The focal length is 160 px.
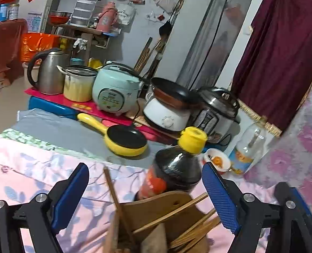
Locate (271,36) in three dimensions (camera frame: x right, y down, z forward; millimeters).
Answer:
(664, -497, 638)

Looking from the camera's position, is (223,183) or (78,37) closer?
(223,183)

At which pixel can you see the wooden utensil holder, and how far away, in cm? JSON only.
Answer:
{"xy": [155, 240], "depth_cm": 19.5}

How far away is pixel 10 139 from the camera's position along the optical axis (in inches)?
13.45

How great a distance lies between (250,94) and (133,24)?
5.674 feet

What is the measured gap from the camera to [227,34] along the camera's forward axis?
1.824m

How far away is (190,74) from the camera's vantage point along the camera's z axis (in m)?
2.073

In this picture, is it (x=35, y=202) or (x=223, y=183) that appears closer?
(x=35, y=202)

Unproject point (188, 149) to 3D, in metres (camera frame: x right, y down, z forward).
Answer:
(0.040, 0.029, 0.200)

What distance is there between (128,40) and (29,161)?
6.596ft

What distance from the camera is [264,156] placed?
0.607 meters

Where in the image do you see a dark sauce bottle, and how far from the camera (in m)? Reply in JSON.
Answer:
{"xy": [174, 171], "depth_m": 0.202}

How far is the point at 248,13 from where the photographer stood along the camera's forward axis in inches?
33.28

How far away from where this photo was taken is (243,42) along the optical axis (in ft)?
2.934

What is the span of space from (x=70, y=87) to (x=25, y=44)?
4.118 ft

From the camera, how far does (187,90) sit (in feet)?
2.744

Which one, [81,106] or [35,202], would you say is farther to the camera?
[81,106]

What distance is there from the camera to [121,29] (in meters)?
1.814

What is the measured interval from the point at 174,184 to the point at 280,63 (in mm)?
802
